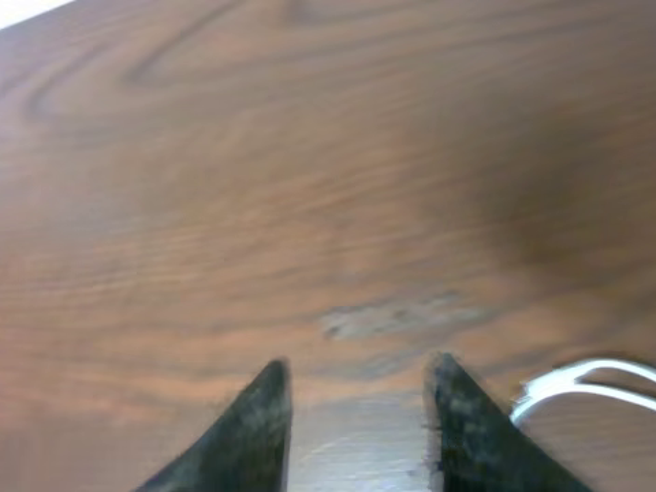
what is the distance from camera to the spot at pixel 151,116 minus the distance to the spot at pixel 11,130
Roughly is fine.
approximately -5cm
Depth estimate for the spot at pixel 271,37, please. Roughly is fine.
approximately 30cm
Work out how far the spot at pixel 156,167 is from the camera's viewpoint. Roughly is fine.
approximately 31cm
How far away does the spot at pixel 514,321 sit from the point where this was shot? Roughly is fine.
approximately 21cm
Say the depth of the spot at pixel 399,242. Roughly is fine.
approximately 24cm
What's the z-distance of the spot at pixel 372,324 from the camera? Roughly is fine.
approximately 23cm
